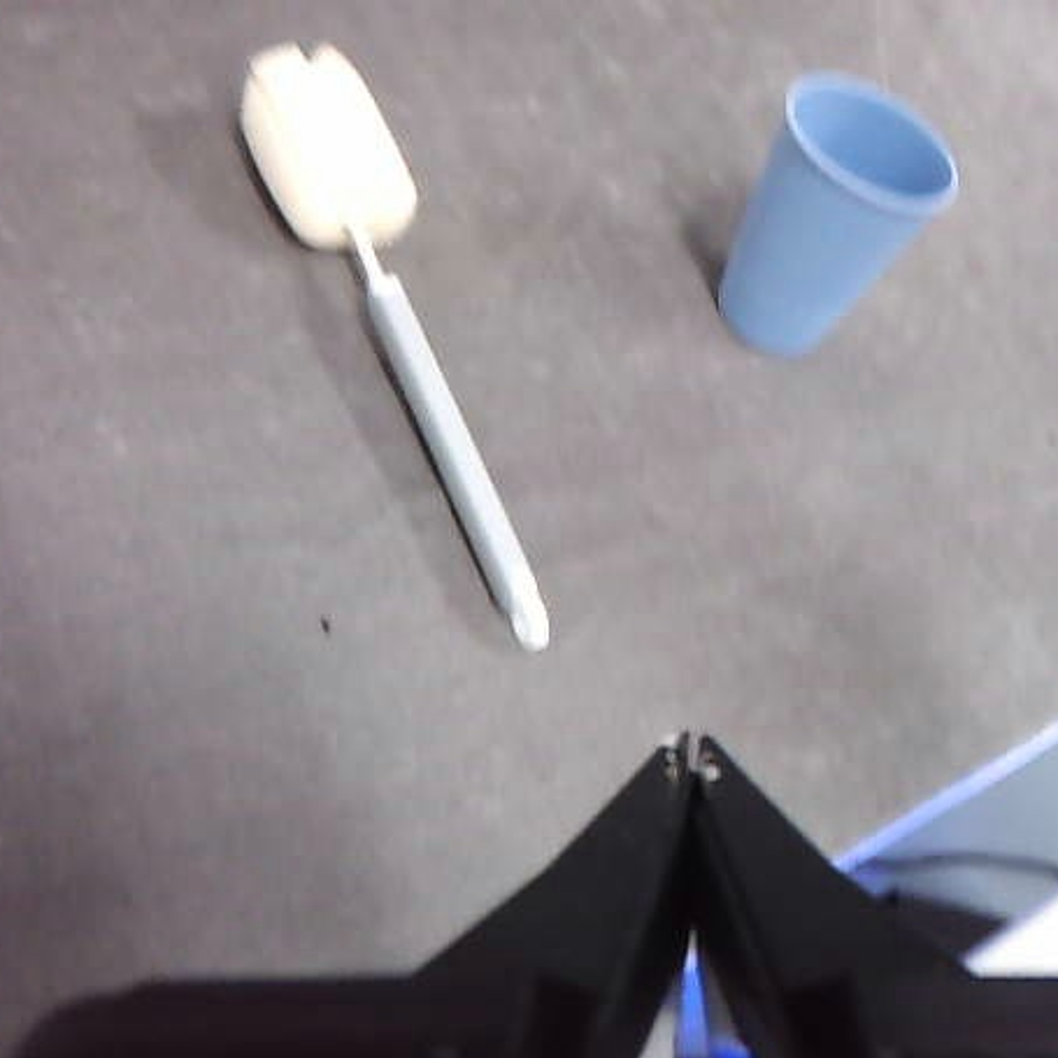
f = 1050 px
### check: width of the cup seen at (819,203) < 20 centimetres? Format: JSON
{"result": true}

